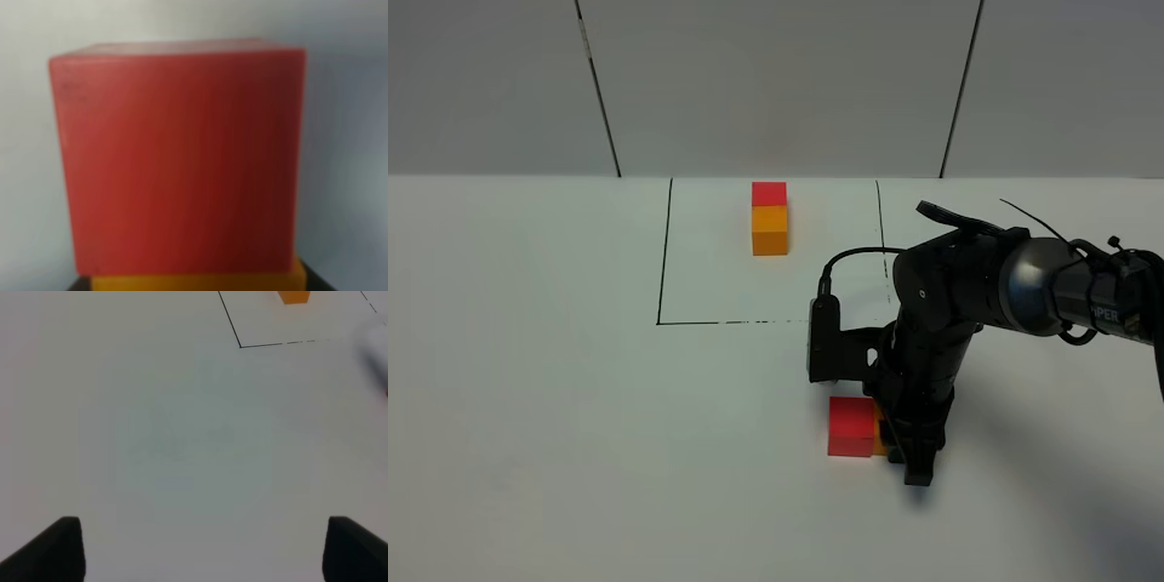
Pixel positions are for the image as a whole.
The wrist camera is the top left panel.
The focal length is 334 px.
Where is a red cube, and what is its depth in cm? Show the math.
Position in the image: (176, 161)
Endpoints: (64, 159), (298, 155)
Span in pixels = √((298 - 64)² + (159 - 155)²) = 234 px
Physical span ≈ 4.5 cm
Distance from the camera = focal length · physical span / span in pixels = 334 · 4.5 / 234 = 6.4 cm
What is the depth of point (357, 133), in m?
0.098
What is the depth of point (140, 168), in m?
0.065
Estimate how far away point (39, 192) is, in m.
0.102
